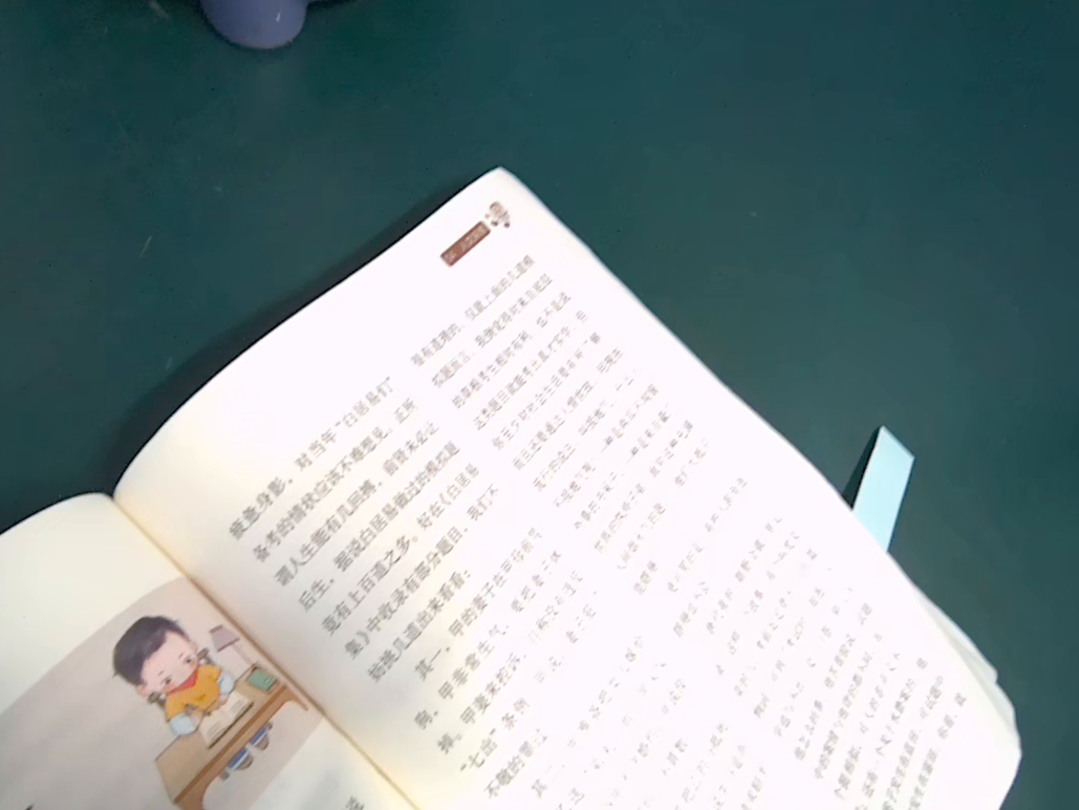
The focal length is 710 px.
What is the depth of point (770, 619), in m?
0.221
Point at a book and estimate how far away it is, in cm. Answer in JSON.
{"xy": [421, 720], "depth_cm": 17.8}
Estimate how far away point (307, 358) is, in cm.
19.9
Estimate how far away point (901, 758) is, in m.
0.226
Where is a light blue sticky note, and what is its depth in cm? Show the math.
Position in the image: (889, 462)
Edge pixels: (870, 530), (896, 437)
Apparent span = sqrt((896 - 870)^2 + (530 - 437)^2) = 97 px
Real span ≈ 3.8 cm
Distance from the camera = focal length * real span / apparent span = 710 * 3.8 / 97 = 27.8 cm
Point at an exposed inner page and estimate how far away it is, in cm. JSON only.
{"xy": [567, 589], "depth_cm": 20.1}
